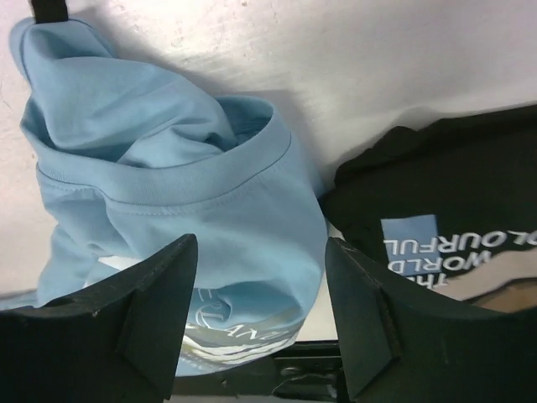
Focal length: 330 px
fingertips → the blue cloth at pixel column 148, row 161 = 7.3 centimeters
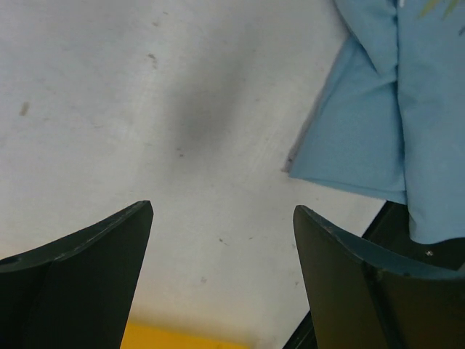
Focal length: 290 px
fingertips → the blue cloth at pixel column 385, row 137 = 20.5 centimeters
